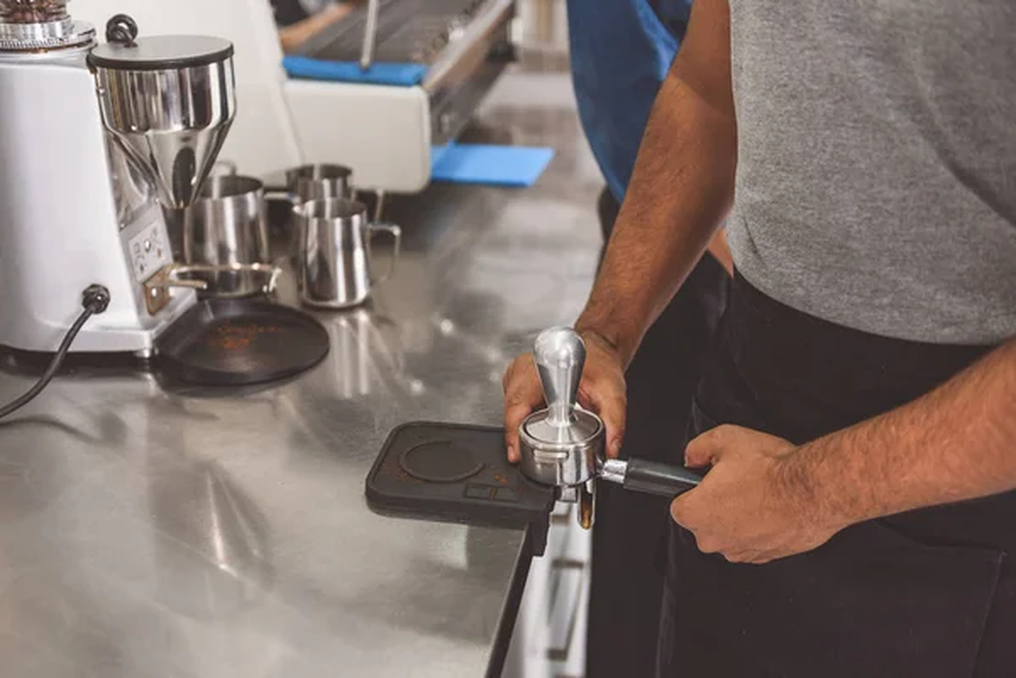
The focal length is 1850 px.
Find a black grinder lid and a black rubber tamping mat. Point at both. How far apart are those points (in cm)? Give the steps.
Black grinder lid: at (154, 50), depth ≈ 183.6 cm
Black rubber tamping mat: at (456, 480), depth ≈ 173.5 cm
Difference in the image plane ≈ 51.7 cm
Depth difference = 183.6 - 173.5 = 10.1 cm
Straight-line distance = sqrt(difference in the image plane^2 + depth difference^2) = sqrt(51.7^2 + 10.1^2) = 52.7 cm
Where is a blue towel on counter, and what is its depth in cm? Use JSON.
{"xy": [354, 72], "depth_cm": 237.7}
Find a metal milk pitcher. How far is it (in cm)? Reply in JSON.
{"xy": [339, 253], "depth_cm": 215.3}
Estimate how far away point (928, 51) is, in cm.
155.7
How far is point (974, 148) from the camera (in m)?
1.575
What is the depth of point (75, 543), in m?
1.672
